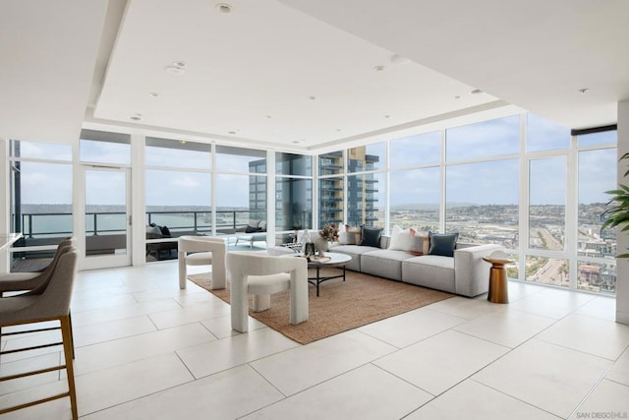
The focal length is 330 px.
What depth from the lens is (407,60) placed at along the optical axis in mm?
3395

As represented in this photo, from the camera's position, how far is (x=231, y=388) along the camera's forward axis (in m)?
2.37

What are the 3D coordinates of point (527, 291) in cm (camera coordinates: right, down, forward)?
(316, 121, 496)

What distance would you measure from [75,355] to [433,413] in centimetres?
290

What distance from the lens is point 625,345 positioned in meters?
3.09

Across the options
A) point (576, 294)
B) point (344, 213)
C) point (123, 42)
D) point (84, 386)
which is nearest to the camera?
point (84, 386)

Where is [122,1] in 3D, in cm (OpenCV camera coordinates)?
(-159, -173, 277)

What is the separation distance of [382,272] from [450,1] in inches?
177

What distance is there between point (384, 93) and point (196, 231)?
539 cm

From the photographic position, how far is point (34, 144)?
5988mm

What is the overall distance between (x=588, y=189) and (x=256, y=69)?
500 cm

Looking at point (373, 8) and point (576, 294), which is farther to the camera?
point (576, 294)

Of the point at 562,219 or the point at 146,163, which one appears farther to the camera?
the point at 146,163

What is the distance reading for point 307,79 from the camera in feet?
12.8

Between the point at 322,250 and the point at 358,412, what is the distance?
11.6 ft

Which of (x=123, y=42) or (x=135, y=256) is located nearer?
(x=123, y=42)

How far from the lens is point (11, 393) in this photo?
2.30 metres

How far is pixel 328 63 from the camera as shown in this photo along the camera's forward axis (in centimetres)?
347

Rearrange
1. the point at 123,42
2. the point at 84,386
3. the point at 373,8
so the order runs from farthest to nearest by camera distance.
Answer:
the point at 123,42, the point at 84,386, the point at 373,8

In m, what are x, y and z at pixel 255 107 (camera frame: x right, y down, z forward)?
(-0.90, -1.55, 5.07)

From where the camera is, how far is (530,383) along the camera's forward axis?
2.44m

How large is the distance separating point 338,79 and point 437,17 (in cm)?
192

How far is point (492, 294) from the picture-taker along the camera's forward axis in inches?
175
